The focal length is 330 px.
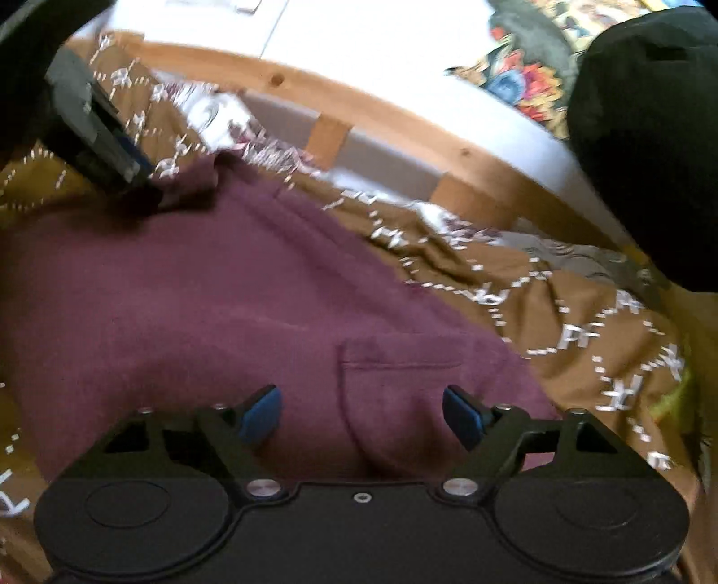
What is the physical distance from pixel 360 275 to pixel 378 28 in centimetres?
44.4

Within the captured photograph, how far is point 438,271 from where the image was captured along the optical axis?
28.8cm

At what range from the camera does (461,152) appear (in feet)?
1.31

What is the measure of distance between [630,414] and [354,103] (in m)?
0.46

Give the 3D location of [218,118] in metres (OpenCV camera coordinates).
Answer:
(-0.206, -0.269, 0.386)

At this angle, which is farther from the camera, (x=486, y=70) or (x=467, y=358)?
(x=486, y=70)

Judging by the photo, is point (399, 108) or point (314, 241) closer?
point (314, 241)

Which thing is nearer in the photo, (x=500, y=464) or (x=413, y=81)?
(x=500, y=464)

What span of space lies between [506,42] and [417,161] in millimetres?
259

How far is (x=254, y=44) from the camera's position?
42.3 centimetres

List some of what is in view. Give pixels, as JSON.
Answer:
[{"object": "pocket", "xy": [395, 373]}]

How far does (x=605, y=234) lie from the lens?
401 millimetres

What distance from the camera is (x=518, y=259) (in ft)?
0.94

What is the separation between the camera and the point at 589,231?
40.3cm

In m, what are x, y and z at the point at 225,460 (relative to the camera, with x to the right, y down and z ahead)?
(-0.030, 0.033, 0.064)

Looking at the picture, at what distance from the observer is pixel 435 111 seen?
436 mm

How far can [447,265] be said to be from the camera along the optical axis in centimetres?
28.3

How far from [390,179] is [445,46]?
0.781 ft
